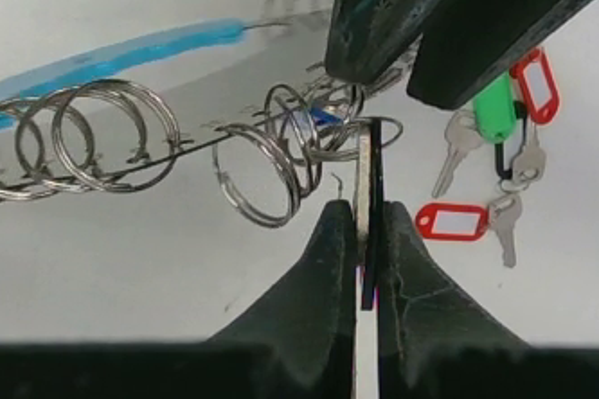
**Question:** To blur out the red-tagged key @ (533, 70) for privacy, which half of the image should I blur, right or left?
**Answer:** right

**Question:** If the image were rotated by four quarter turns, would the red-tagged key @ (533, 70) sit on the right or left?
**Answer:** right

